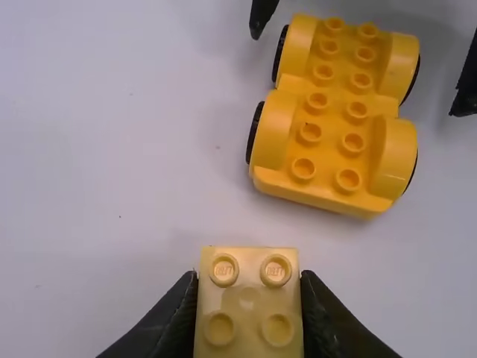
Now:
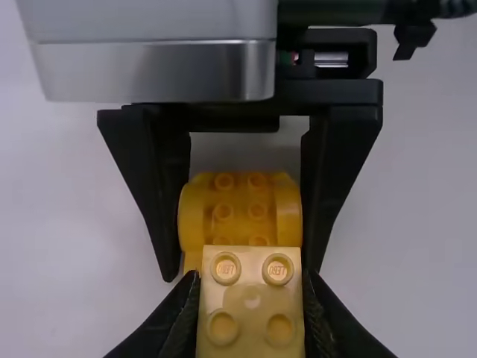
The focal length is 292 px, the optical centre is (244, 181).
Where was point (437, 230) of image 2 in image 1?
out of view
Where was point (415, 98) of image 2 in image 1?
out of view
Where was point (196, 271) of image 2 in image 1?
on the gripper
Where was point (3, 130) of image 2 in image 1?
out of view
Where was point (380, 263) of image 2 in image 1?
[465, 163]
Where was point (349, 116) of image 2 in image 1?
out of view
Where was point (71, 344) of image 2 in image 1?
[148, 109]
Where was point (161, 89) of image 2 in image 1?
moved
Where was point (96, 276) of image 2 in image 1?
[186, 71]
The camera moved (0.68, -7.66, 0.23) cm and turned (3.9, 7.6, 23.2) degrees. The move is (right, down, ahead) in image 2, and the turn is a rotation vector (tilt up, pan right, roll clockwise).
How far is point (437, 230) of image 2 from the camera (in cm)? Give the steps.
Same point in image 1: out of view, so can't triangulate
Estimated depth: about 15.2 cm
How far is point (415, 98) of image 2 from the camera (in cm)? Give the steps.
Same point in image 1: out of view, so can't triangulate
Estimated depth: about 19.7 cm
